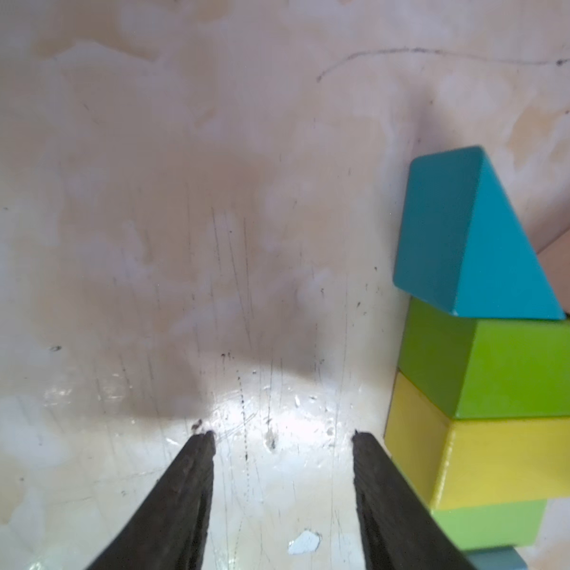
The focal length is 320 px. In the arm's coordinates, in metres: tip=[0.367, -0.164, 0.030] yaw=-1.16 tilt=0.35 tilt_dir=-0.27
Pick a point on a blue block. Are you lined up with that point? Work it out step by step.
Blue block: at (468, 266)
Going straight down, the gripper lands at: (265, 415)
Error right in the picture ≈ 0.050 m
Error up in the picture ≈ 0.054 m
Picture right, in the arm's axes = (cos(yaw), sin(yaw)) = (cos(-1.16), sin(-1.16)) = (0.399, -0.917)
Picture up, in the arm's axes = (-sin(yaw), cos(yaw)) = (0.917, 0.399)
Move = error right · picture right + error up · picture up = 0.050 · (0.399, -0.917) + 0.054 · (0.917, 0.399) = (0.069, -0.024) m
New position = tip + move = (0.367, -0.164) + (0.069, -0.024) = (0.436, -0.188) m
Length of the move = √(0.069² + (-0.024)²) = 0.073 m
Lined up (within 0.02 m)? 0.073 ≥ 0.02, so no
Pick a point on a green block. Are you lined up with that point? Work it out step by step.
Green block: at (487, 366)
Going straight down, the gripper lands at: (265, 415)
Error right in the picture ≈ 0.059 m
Error up in the picture ≈ 0.026 m
Picture right, in the arm's axes = (cos(yaw), sin(yaw)) = (cos(-1.16), sin(-1.16)) = (0.399, -0.917)
Picture up, in the arm's axes = (-sin(yaw), cos(yaw)) = (0.917, 0.399)
Move = error right · picture right + error up · picture up = 0.059 · (0.399, -0.917) + 0.026 · (0.917, 0.399) = (0.047, -0.044) m
New position = tip + move = (0.367, -0.164) + (0.047, -0.044) = (0.414, -0.208) m
Length of the move = √(0.047² + (-0.044)²) = 0.064 m
Lined up (within 0.02 m)? 0.064 ≥ 0.02, so no
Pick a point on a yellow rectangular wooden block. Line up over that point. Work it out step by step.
Yellow rectangular wooden block: at (468, 461)
Going straight down, the gripper lands at: (265, 415)
Error right in the picture ≈ 0.057 m
Error up in the picture ≈ -0.004 m
Picture right, in the arm's axes = (cos(yaw), sin(yaw)) = (cos(-1.16), sin(-1.16)) = (0.399, -0.917)
Picture up, in the arm's axes = (-sin(yaw), cos(yaw)) = (0.917, 0.399)
Move = error right · picture right + error up · picture up = 0.057 · (0.399, -0.917) + (-0.004) · (0.917, 0.399) = (0.019, -0.054) m
New position = tip + move = (0.367, -0.164) + (0.019, -0.054) = (0.386, -0.218) m
Length of the move = √(0.019² + (-0.054)²) = 0.057 m
Lined up before moving (within 0.02 m)? 0.057 ≥ 0.02, so no
